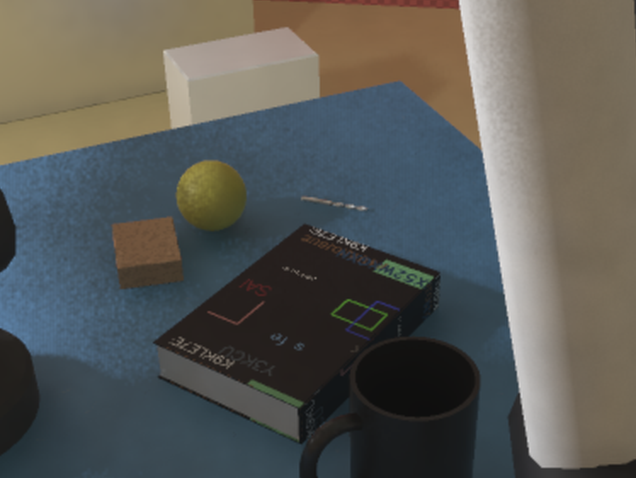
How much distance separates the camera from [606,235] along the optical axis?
1.204ft

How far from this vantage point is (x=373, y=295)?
787 millimetres

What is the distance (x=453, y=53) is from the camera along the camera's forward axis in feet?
9.434

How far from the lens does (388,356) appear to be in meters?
0.651

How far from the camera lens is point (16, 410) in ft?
2.296

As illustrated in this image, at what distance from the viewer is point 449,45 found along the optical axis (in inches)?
114.96

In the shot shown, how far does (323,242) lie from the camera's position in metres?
0.845

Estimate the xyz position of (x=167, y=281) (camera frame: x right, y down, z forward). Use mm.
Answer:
(-115, 33, 857)

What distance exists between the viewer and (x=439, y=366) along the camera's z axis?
65.3cm

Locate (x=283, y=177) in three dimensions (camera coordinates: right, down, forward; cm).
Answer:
(-3.1, -5.4, 99.0)

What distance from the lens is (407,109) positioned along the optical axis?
109.6cm
